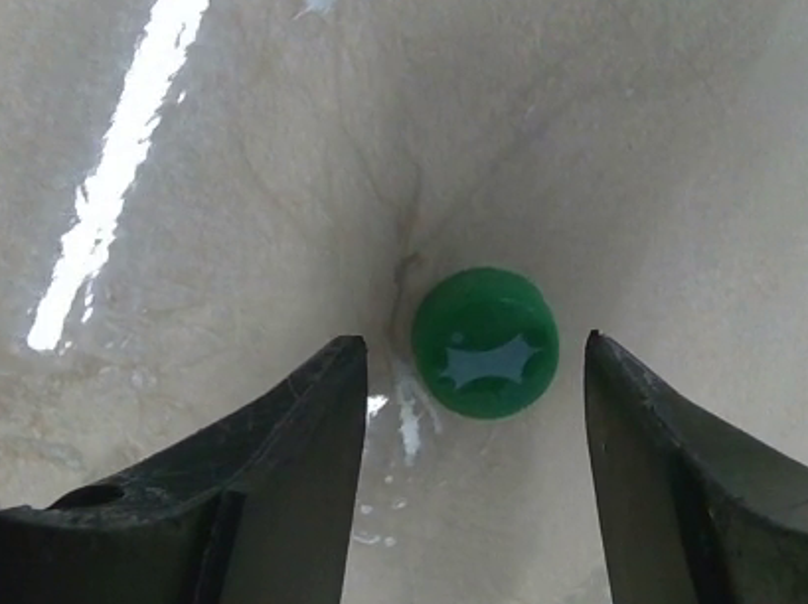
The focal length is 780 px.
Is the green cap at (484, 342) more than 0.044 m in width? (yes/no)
No

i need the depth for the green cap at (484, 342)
154 mm

